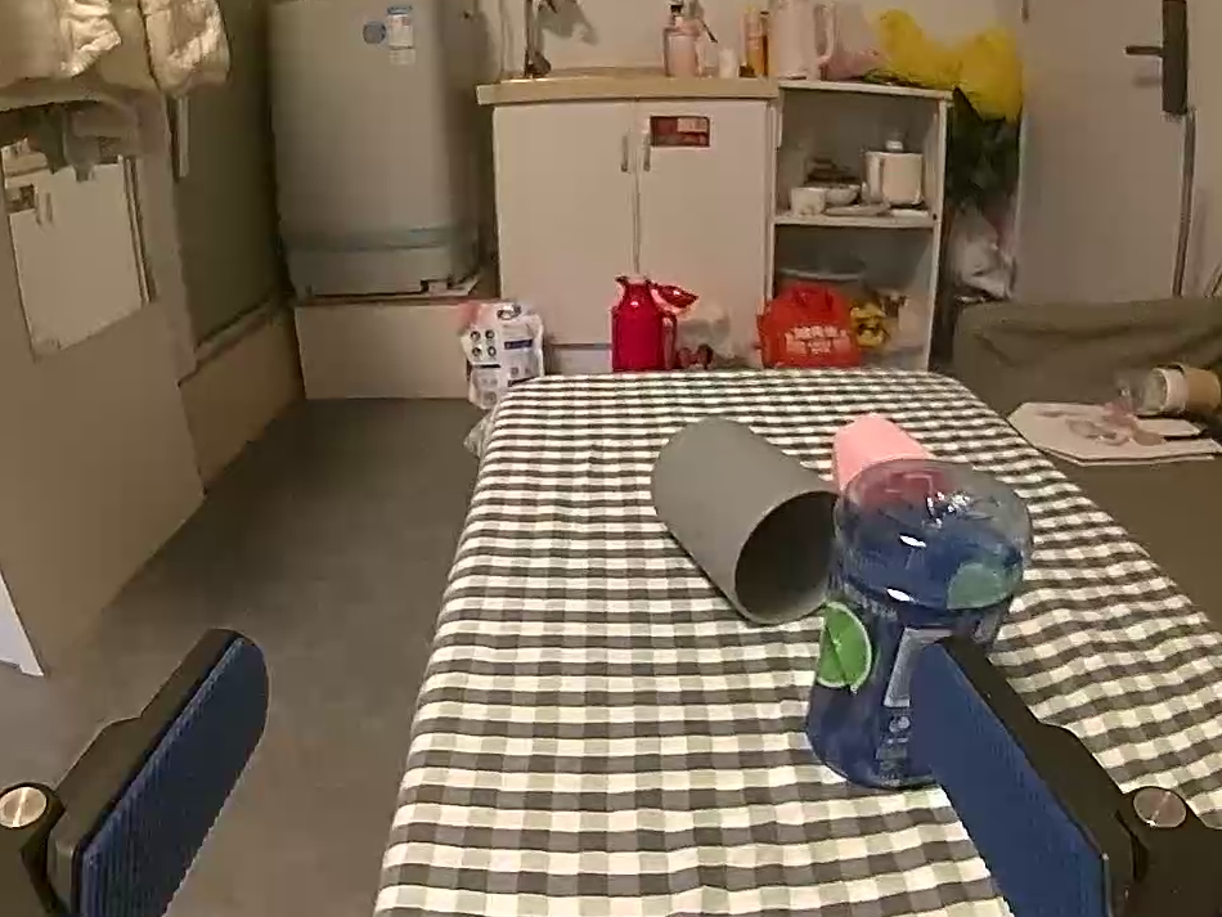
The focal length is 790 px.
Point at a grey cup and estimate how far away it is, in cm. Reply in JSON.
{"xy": [745, 520], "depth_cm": 33.6}
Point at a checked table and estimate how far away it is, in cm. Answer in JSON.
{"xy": [655, 822], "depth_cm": 25.2}
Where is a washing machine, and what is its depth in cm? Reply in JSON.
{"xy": [372, 140], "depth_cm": 181.2}
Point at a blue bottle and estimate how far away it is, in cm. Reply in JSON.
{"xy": [906, 623], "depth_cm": 23.1}
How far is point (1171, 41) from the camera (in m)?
1.166
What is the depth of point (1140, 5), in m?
1.273
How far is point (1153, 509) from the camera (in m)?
0.785
